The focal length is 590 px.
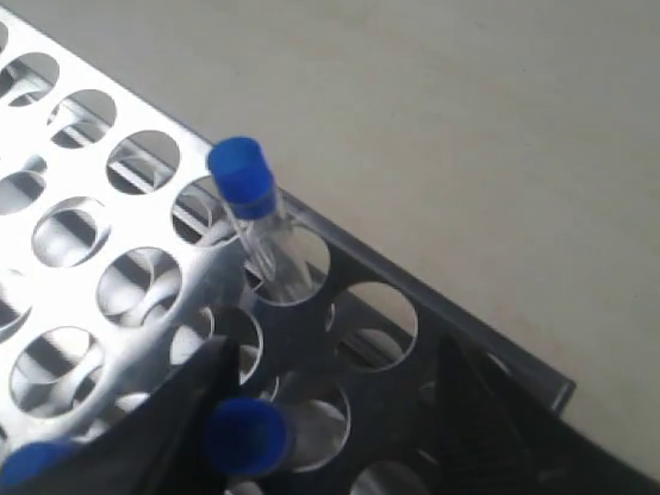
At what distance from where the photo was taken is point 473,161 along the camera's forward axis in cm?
26.0

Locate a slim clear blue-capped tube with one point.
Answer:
[246, 436]

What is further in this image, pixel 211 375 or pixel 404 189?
pixel 404 189

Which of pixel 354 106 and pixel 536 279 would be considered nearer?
pixel 536 279

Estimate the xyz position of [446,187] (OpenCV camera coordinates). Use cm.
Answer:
(5.1, -2.6, 25.5)

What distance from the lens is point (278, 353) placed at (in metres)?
0.137

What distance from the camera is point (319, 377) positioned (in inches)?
5.26

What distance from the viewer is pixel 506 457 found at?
0.080 m

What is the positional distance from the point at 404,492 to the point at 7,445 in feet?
0.283

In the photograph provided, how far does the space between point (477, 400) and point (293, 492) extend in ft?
0.166

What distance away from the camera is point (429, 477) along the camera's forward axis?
0.122 m

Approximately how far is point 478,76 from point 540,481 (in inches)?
9.59

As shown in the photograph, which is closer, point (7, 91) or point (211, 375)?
point (211, 375)

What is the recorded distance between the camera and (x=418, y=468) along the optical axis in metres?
0.123

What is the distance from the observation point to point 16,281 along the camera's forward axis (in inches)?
6.02

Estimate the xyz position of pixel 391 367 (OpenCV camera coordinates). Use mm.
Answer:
(14, 27, 132)

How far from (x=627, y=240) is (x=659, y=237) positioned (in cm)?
1.3

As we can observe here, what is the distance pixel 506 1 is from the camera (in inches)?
11.96
